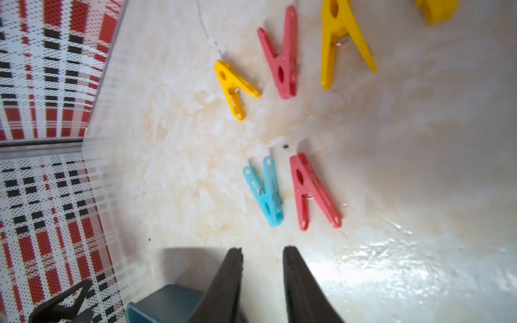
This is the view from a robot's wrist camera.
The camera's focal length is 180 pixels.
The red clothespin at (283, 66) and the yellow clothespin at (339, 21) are 41 millimetres apart.
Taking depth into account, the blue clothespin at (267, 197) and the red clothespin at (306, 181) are 39 millimetres apart.
